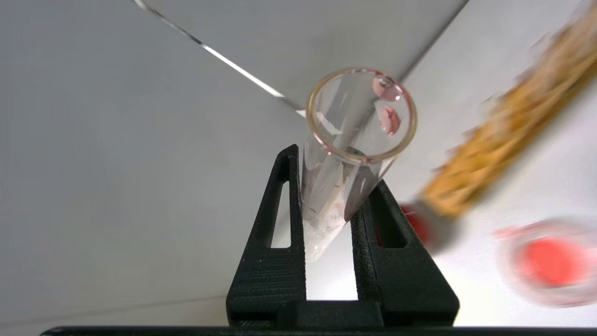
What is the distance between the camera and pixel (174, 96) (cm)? 33.0 cm
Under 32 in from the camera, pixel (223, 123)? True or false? true
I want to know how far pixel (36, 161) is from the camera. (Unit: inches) 11.6 in
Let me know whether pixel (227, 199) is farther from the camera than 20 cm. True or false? true
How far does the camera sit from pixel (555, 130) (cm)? 39.2 cm
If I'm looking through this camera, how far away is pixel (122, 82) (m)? 0.294 m
